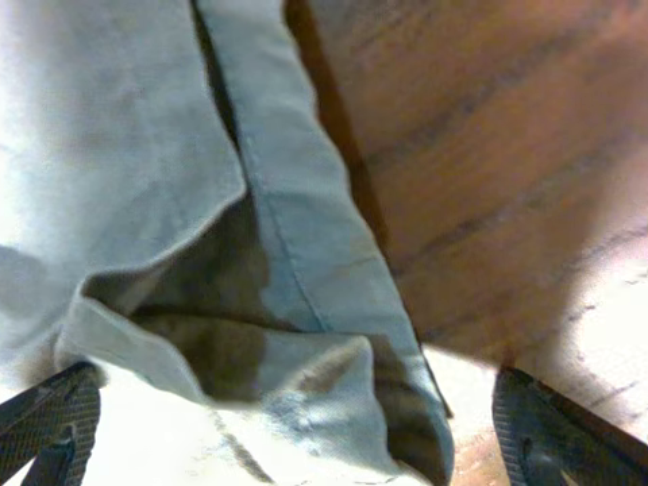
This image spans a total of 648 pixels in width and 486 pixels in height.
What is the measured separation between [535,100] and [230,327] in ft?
0.233

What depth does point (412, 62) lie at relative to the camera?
7.5cm

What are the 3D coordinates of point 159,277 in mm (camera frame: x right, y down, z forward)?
(-35, 7, 92)

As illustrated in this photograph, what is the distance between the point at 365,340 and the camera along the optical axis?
89mm

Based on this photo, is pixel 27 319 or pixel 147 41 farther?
pixel 27 319

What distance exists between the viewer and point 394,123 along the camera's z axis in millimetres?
79

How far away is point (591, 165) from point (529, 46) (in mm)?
23

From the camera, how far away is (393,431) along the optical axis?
95 millimetres

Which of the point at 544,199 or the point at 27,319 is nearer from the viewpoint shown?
the point at 544,199

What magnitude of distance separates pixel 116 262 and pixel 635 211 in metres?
0.099

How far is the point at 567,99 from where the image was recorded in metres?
0.073

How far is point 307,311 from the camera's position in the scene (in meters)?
0.090

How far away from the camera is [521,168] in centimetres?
7.8

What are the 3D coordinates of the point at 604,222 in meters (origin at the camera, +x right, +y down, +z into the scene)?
(0.049, -0.004, 0.079)

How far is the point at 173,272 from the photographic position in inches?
3.59

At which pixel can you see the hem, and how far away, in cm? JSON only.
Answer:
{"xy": [315, 257], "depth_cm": 8.6}

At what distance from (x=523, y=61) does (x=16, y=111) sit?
98 millimetres
